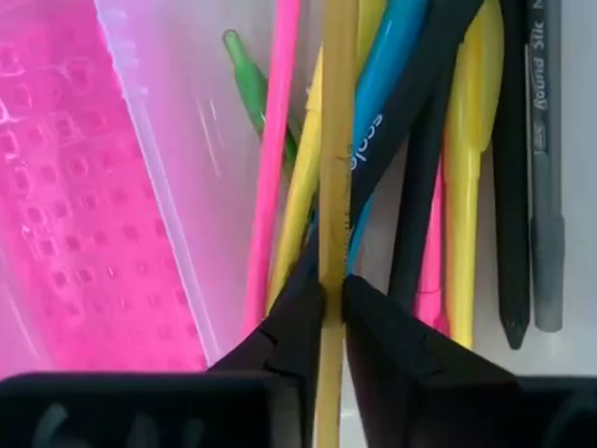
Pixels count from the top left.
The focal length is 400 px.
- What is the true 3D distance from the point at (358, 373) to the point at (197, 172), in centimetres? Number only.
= 8.7
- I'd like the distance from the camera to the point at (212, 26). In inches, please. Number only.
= 5.4
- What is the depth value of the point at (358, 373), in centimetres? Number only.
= 8.6
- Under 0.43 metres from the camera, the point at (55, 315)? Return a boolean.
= True
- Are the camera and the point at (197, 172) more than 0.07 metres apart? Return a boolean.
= True
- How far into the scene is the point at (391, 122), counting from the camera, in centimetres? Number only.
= 12.2
